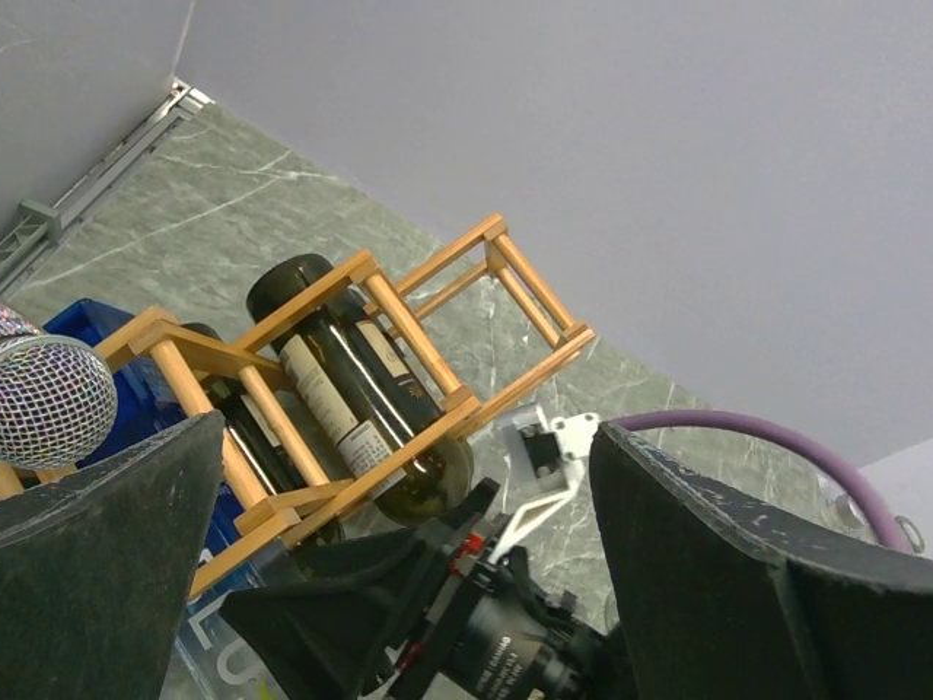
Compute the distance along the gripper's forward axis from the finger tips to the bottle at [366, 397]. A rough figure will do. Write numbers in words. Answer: One hundred sixty-nine millimetres
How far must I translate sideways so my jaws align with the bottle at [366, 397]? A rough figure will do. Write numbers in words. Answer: Left by forty millimetres
